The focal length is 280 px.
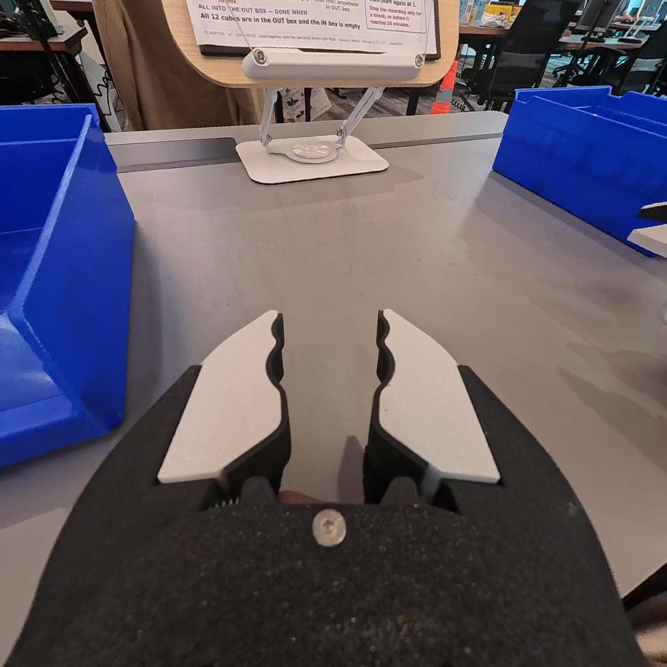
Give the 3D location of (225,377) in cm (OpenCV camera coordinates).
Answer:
(-3.3, 1.4, 8.7)

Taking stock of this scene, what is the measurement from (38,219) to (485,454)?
0.44m

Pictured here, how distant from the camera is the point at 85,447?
0.548 feet

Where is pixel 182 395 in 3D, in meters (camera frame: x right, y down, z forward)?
(-0.044, 0.018, 0.081)

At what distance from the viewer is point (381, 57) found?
0.32 meters

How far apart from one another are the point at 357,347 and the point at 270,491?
171 mm

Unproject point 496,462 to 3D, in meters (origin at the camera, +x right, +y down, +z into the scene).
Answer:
(0.037, 0.029, 0.063)

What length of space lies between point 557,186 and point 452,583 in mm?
513

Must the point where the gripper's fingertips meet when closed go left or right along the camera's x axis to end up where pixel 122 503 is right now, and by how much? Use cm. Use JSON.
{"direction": "left", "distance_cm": 4.1}

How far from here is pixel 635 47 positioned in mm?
2366

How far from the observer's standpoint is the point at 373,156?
0.48 m

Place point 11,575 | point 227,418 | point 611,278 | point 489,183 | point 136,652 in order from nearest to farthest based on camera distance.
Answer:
point 136,652, point 227,418, point 11,575, point 611,278, point 489,183

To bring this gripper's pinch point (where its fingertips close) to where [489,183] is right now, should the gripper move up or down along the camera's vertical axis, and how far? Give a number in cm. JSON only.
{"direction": "up", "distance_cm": 22.6}

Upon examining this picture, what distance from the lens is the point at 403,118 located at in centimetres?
64.5

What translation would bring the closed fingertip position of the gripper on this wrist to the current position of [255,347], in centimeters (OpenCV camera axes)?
(-2.7, 1.5, -4.4)

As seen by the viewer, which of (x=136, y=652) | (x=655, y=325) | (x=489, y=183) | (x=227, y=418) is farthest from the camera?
(x=489, y=183)

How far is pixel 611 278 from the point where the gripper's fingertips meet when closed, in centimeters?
34.0

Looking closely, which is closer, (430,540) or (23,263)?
(430,540)

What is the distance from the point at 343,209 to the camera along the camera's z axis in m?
0.36

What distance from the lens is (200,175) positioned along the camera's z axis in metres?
0.41

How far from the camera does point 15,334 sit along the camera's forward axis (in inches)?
8.41

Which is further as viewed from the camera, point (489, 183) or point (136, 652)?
point (489, 183)

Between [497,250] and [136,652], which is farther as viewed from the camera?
[497,250]

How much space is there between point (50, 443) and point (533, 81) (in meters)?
3.54

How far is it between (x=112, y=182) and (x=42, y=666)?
337 mm

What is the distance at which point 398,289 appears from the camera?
272 mm

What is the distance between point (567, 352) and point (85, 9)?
2.45 m
